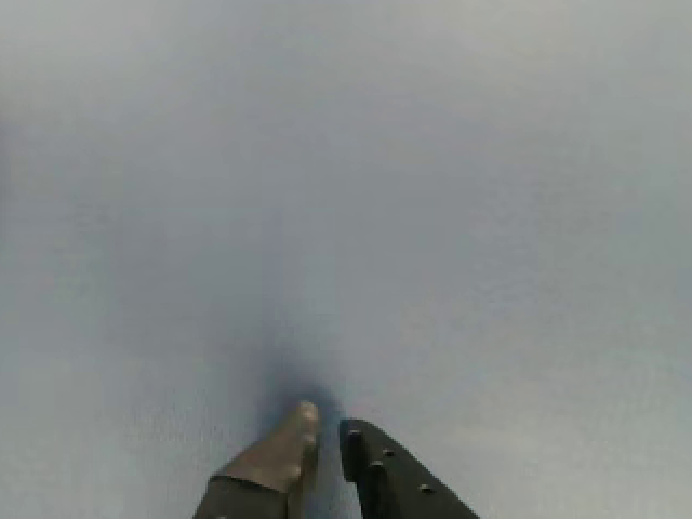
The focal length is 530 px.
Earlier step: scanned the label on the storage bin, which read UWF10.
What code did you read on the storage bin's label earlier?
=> The label on the storage bin read UWF10.
Need depth of the point at (117, 215) from the camera. Answer in cm. Leave out the unit.
=> 14.1
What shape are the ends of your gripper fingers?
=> Tapered, narrowing towards the tips
Estimate how far from the lens the point at (610, 450) is. Answer in cm. Leave out the unit.
=> 15.4
What's the distance to the blue-grey counter at (546, 74) from the camera position in cm? Leave out the unit.
=> 16.5
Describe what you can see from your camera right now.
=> I see a plain, pale blue-grey surface filling most of the view, with no separate objects on it. My two dark gripper fingers reach in from the bottom edge, and there is a soft dark shadow near their tips.
Please report the distance between the lens and the point at (316, 245). Answer in cm. Leave out the unit.
=> 14.9
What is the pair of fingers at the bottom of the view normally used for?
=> Gripping and picking up objects
